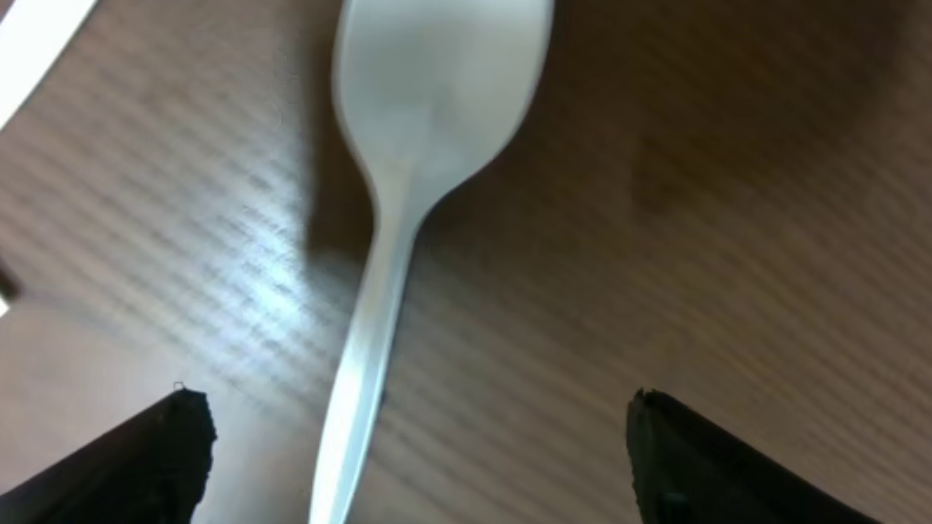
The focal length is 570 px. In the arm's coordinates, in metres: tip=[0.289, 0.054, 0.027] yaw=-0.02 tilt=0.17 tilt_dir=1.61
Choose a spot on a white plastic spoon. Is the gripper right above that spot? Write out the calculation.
White plastic spoon: pixel (446, 16)
Spot straight below the gripper: (412, 314)
Gap right in the picture ≈ 0.007 m
Gap up in the picture ≈ 0.067 m
Picture right, in the arm's axes = (cos(yaw), sin(yaw)) = (cos(-0.02), sin(-0.02)) = (1.000, -0.020)
Picture up, in the arm's axes = (-sin(yaw), cos(yaw)) = (0.020, 1.000)
Move = gap right · picture right + gap up · picture up = 0.007 · (1.000, -0.020) + 0.067 · (0.020, 1.000) = (0.008, 0.067) m
New position = tip + move = (0.289, 0.054) + (0.008, 0.067) = (0.297, 0.121) m
Length of the move = √(0.008² + 0.067²) = 0.067 m
Lined up (within 0.02 m)? 0.067 ≥ 0.02, so no
